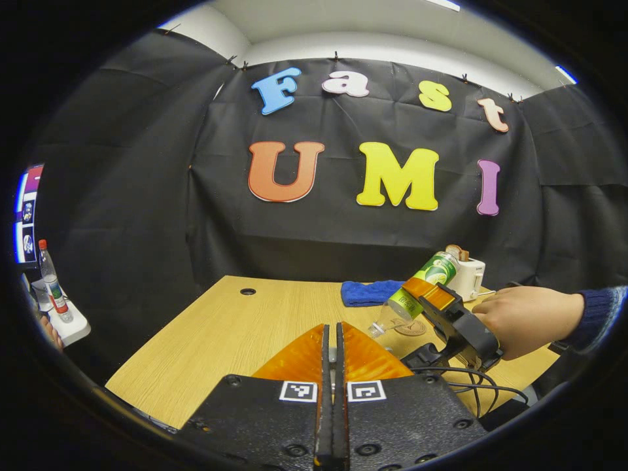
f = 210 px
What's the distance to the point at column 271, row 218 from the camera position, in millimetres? Its depth is about 782 millimetres.
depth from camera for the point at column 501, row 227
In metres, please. Approximately 0.663 metres.
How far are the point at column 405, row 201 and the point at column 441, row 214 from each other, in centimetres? It comes to 17.0 centimetres.
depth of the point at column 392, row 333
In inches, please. Depth: 16.4 inches.
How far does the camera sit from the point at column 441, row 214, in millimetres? Depth: 731 millimetres.
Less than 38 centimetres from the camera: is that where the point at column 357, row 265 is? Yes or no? No
